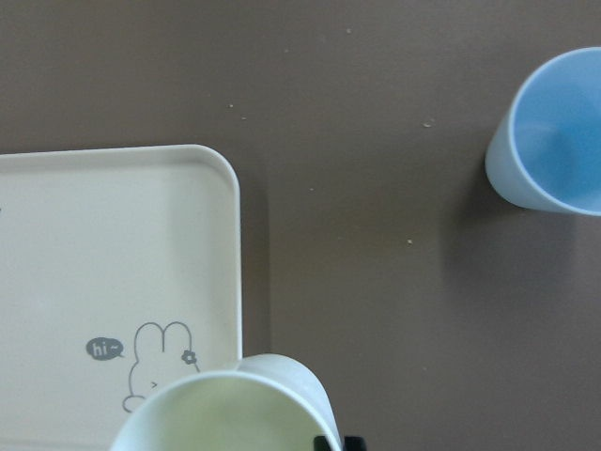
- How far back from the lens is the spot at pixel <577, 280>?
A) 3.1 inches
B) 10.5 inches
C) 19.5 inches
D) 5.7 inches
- B)
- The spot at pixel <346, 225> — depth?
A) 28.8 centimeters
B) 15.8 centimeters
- A)
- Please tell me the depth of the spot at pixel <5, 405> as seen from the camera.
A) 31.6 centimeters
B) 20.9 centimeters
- A)
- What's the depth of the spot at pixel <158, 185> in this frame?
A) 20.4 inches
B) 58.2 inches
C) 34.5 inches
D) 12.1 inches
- D)
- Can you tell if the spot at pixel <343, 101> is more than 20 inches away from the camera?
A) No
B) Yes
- A)
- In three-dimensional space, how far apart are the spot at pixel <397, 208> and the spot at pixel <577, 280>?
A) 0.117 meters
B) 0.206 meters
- A)
